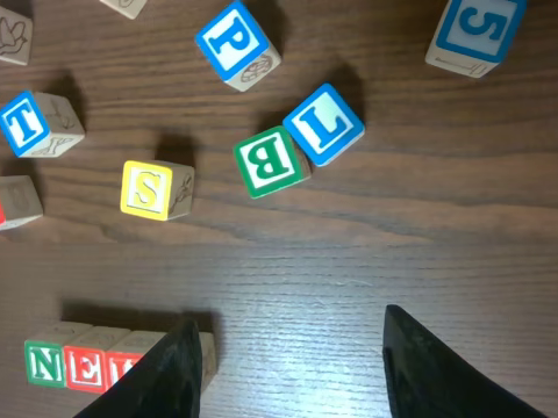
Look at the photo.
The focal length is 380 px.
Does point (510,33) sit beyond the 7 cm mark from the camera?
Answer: yep
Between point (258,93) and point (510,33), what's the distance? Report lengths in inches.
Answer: ~5.0 in
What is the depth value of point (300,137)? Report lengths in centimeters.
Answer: ~18.7 cm
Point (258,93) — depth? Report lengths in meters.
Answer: ~0.219 m
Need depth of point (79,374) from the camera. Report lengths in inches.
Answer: ~9.3 in
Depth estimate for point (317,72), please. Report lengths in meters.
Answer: ~0.211 m
